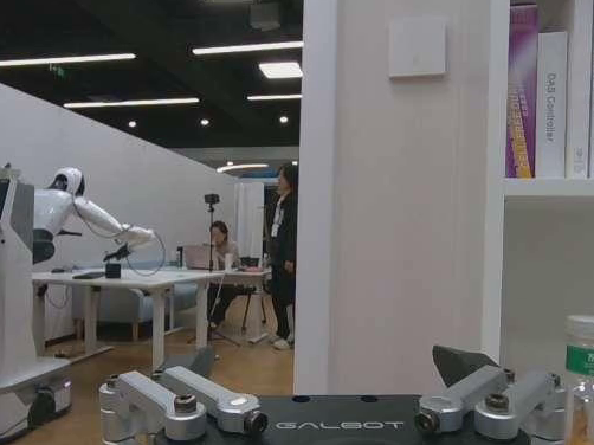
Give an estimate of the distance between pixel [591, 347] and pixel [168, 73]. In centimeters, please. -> 731.1 centimeters
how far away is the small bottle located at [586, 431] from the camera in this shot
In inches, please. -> 17.6 inches
